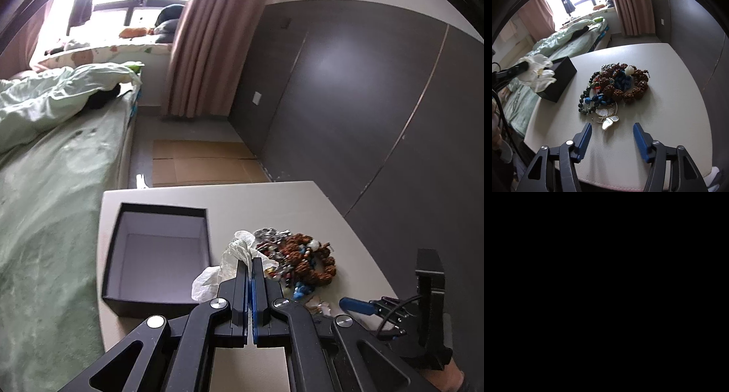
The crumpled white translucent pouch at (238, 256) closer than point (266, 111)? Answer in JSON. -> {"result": true}
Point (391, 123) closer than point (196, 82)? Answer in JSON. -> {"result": true}
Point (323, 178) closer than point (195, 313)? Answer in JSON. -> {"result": false}
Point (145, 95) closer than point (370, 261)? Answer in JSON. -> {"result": false}
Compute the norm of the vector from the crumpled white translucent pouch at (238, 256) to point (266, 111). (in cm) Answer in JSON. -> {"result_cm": 128.4}
